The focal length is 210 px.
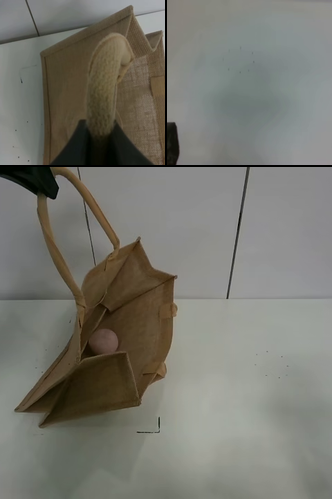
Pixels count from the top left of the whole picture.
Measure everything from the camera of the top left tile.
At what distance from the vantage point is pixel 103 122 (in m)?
0.091

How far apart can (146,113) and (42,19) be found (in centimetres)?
34.4

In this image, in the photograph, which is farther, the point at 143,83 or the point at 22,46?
the point at 22,46

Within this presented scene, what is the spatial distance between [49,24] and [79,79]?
0.230 metres

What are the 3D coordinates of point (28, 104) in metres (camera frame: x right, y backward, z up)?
(-0.132, -0.521, -0.053)

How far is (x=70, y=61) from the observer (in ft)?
1.435

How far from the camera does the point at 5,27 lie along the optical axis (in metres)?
0.541

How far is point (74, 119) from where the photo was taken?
0.412 metres

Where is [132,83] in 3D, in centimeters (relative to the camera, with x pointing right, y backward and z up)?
(10.3, -42.9, -0.2)

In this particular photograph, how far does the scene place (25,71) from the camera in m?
0.542

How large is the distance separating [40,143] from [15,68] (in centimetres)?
20.0

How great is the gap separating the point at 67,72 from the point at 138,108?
0.164 meters

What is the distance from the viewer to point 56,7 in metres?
0.510

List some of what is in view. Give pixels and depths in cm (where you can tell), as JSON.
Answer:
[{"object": "handle", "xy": [105, 92]}, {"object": "bag", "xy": [68, 89], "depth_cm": 43.2}]

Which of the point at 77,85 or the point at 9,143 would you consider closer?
the point at 77,85

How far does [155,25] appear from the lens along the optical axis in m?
0.574

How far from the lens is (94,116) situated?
0.091 meters

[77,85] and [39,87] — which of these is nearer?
[77,85]
